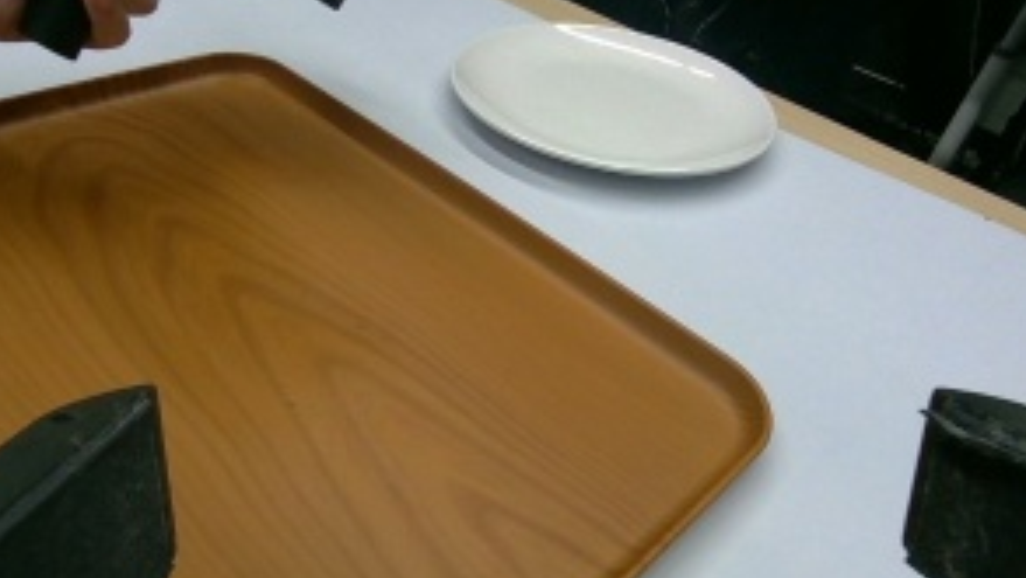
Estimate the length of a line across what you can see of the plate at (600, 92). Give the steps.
Real size ≈ 19.9 cm
Edges: (456, 60), (772, 139)
Apparent size = √((772 - 456)² + (139 - 60)²) = 326 px
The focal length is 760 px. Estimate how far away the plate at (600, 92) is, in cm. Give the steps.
Depth = focal length × real size / apparent size = 760 × 19.9 / 326 = 46.4 cm
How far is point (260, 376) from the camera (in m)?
0.28
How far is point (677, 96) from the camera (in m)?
0.50
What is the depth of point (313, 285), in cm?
32.2
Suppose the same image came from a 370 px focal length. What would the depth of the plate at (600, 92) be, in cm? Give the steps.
Depth = focal length × real size / apparent size = 370 × 19.9 / 326 = 22.6 cm
